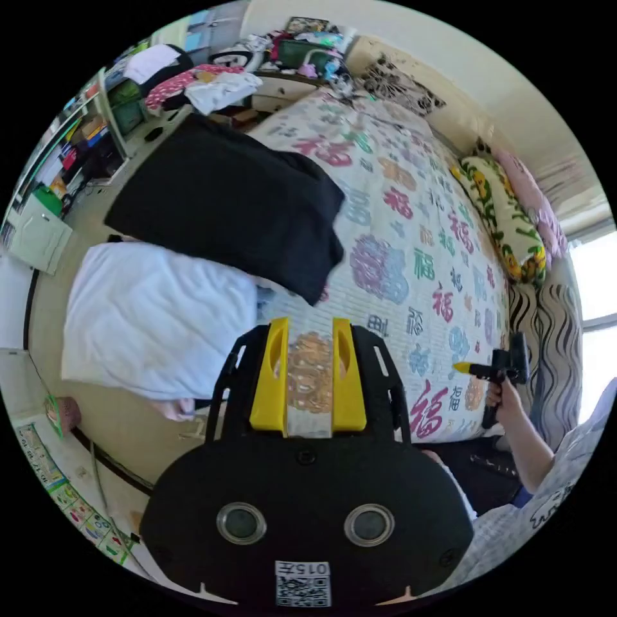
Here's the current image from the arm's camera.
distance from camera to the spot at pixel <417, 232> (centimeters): 50
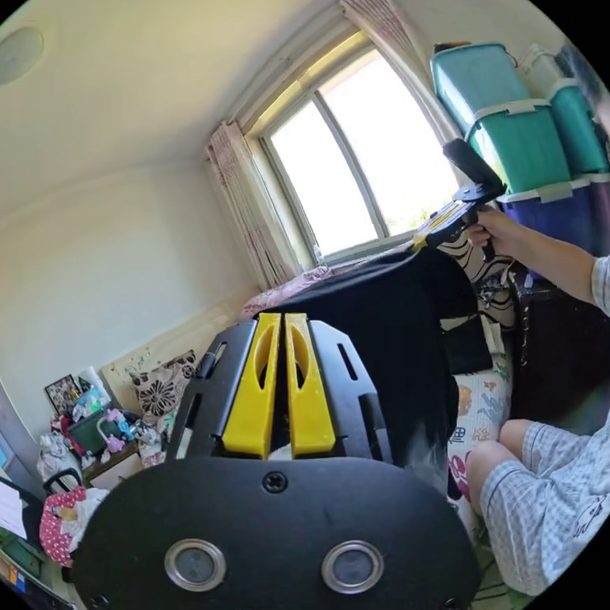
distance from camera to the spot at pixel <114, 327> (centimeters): 158
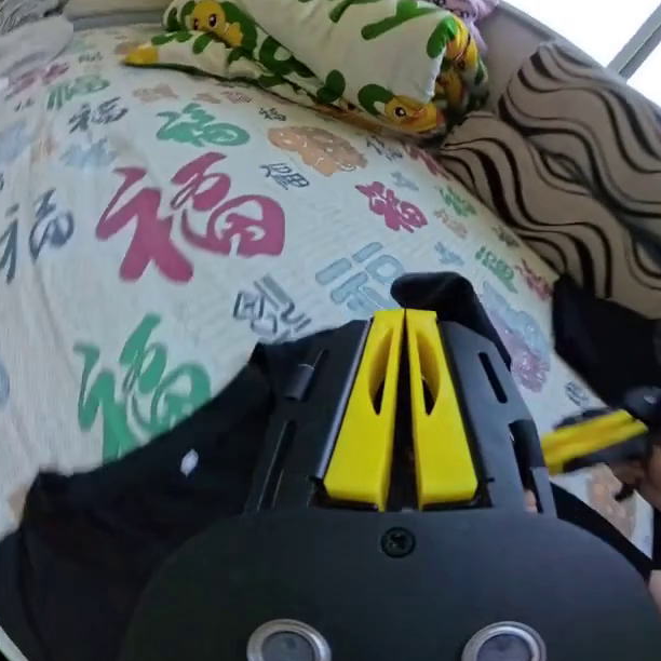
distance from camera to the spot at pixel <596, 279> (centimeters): 54
